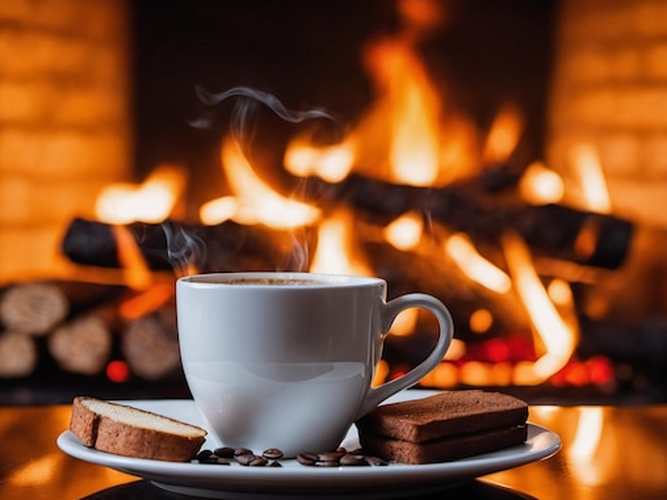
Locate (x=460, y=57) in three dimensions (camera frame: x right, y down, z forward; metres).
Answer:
(0.23, -0.35, 2.08)

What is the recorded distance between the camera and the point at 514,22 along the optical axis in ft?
6.83

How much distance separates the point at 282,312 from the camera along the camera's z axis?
1.97 ft

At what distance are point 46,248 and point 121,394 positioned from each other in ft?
1.03

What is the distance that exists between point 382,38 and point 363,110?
136 millimetres

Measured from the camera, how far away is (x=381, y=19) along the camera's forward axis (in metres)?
2.06

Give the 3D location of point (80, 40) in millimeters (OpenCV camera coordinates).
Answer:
(-460, -382, 2051)

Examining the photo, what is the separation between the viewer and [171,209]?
2007mm

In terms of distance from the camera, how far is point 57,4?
2025 mm

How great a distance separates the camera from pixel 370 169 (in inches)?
81.1

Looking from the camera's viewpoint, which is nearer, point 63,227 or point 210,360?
point 210,360

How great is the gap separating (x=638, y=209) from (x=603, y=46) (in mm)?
309

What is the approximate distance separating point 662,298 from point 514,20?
58 cm

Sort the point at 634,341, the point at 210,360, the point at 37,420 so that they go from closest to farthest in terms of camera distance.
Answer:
the point at 210,360 → the point at 37,420 → the point at 634,341

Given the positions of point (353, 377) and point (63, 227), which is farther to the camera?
point (63, 227)

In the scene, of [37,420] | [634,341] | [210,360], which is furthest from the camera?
[634,341]

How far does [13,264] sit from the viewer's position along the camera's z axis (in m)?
2.00

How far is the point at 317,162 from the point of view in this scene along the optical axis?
2031mm

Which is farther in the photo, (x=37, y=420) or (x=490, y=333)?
(x=490, y=333)

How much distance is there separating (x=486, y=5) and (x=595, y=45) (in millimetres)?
217

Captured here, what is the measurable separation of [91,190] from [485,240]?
72 cm

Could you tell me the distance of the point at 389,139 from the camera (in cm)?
206

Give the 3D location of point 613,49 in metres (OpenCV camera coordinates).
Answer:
(0.52, -0.37, 2.10)
